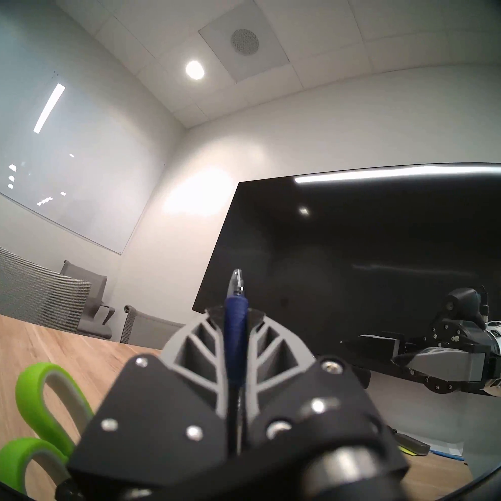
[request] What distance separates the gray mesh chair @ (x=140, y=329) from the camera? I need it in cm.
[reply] 102.7 centimetres from the camera.
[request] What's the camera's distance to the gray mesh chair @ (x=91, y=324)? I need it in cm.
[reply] Roughly 198.4 centimetres.
